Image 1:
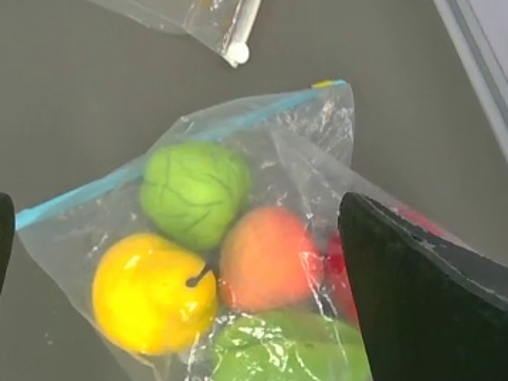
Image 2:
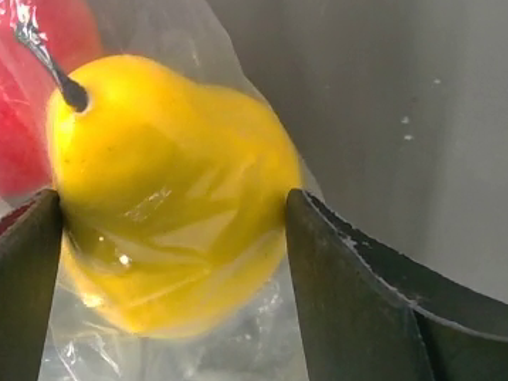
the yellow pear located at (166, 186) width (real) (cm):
6.4
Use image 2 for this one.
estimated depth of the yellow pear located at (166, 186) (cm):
13.7
